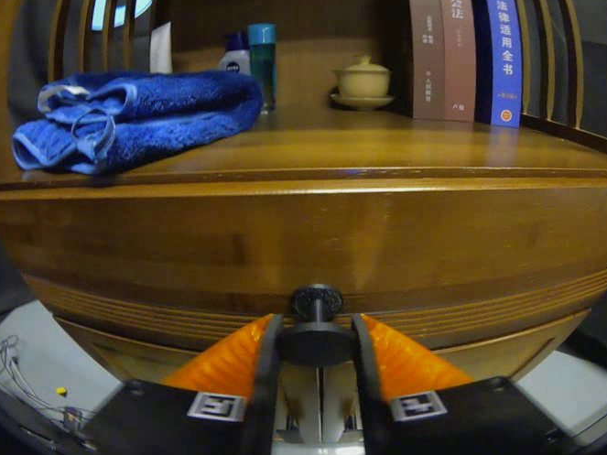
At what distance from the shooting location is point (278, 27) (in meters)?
0.359

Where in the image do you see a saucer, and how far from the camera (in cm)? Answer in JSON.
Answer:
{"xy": [363, 103], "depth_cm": 32.9}

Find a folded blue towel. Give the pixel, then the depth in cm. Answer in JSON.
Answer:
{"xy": [135, 118], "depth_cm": 14.8}

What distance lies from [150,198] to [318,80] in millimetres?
384

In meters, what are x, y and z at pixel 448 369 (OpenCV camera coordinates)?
(0.050, 0.060, 0.087)

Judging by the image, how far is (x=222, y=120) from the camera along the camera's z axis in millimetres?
206

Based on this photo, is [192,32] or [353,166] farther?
[192,32]

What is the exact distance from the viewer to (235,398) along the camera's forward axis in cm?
7.2

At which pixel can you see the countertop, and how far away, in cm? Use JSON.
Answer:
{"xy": [387, 147], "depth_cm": 15.7}

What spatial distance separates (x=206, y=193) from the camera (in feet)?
0.399

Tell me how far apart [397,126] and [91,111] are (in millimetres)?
237

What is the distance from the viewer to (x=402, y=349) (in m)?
0.106

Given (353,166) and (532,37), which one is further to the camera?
(532,37)

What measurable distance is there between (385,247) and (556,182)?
0.335 ft

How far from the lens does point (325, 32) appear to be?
360 mm

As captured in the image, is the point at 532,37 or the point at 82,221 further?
the point at 532,37

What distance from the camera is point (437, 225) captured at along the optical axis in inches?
4.84

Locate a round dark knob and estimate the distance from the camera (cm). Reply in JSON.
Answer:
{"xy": [317, 326], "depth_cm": 11.4}

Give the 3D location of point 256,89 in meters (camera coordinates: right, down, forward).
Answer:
(-0.044, -0.143, 0.243)

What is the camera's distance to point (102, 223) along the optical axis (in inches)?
5.21

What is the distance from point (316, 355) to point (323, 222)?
0.066 m
